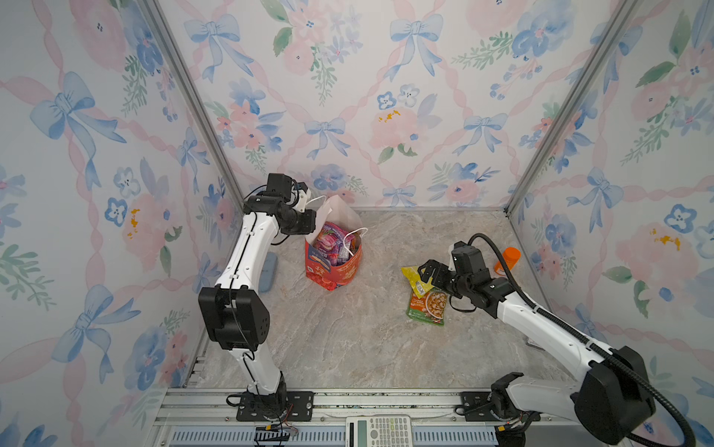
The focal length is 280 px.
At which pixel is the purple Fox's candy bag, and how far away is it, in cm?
(335, 243), 85.2 cm
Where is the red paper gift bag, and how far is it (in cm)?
(333, 252), 84.4 cm
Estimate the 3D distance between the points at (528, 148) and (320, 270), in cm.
88.8
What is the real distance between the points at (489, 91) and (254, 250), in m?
0.869
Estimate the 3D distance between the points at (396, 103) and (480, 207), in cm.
63.3
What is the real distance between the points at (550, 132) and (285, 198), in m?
0.930
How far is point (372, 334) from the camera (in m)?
0.886
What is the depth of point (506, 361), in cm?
83.5
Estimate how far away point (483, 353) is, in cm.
84.6
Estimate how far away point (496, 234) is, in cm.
114.8
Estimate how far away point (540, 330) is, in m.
0.500
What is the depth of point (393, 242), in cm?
111.7
